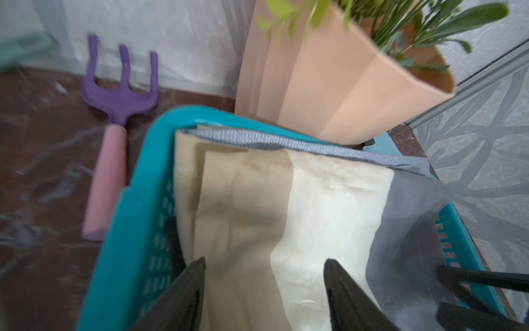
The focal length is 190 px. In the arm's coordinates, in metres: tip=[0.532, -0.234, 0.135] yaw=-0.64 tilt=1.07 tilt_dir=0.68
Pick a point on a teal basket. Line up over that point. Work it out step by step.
Teal basket: pixel (131, 277)
Going straight down, the gripper lands at: (215, 276)
Error right in the picture ~ -0.058 m
Error up in the picture ~ -0.004 m
Picture right, in the arm's axes = (cos(yaw), sin(yaw)) = (cos(-0.64), sin(-0.64)) = (0.802, -0.597)
Picture up, in the arm's axes = (-sin(yaw), cos(yaw)) = (0.597, 0.802)
Move = error right * picture right + error up * picture up = -0.058 * (0.802, -0.597) + (-0.004) * (0.597, 0.802) = (-0.049, 0.031) m
New position = tip + move = (0.532, -0.234) + (-0.049, 0.031) = (0.483, -0.203) m
Distance to move = sqrt((-0.049)**2 + 0.031**2) = 0.058 m
Lined up before moving (within 0.02 m)? 0.058 >= 0.02, so no
